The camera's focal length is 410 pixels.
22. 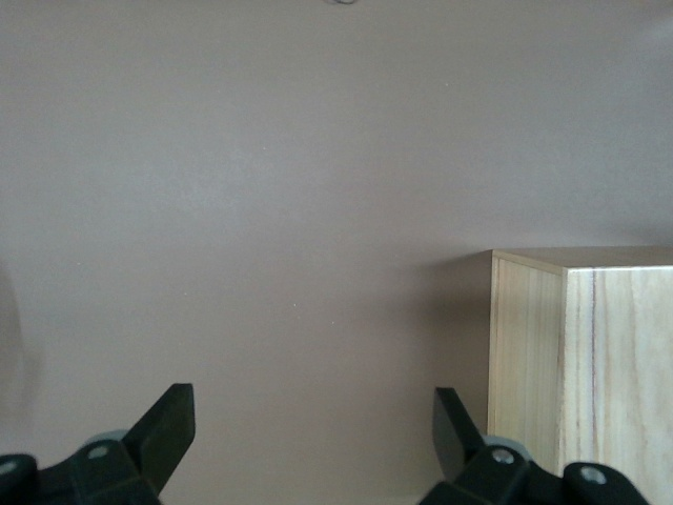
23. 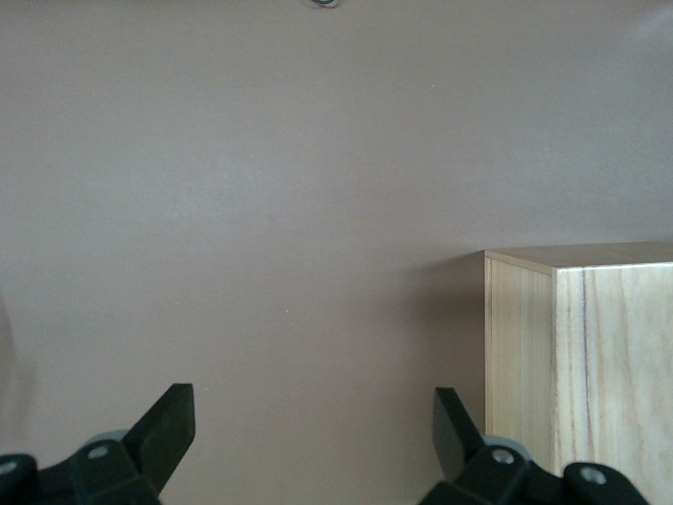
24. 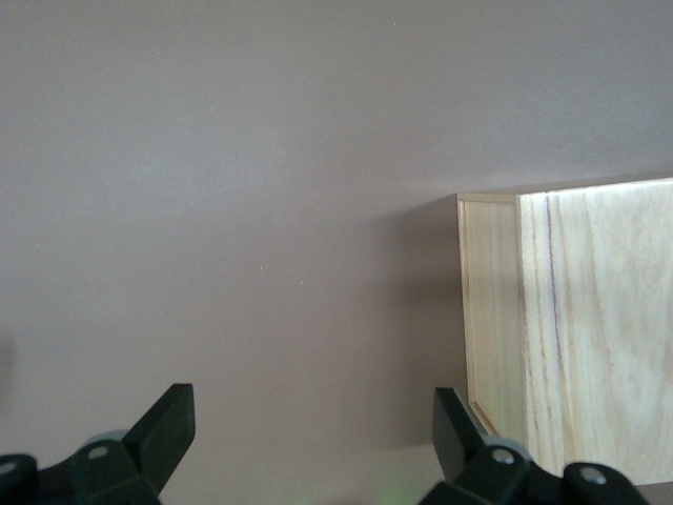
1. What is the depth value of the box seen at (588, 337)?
0.431 meters.
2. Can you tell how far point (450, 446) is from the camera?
0.128 meters.
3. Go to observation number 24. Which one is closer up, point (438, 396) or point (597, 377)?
Point (438, 396).
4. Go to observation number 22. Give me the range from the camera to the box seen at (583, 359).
0.430 meters.
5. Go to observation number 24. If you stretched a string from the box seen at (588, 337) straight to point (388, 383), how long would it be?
0.320 meters.
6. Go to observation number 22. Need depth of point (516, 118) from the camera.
0.615 meters.
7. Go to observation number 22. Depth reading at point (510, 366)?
0.576 meters.
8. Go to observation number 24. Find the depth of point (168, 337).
0.645 meters.
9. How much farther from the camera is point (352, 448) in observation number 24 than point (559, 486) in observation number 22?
0.578 meters.
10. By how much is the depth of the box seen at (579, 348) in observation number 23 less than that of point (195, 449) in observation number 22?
0.243 meters.
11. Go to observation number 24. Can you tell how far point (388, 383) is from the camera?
0.663 meters.
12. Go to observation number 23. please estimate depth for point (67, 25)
0.597 meters.
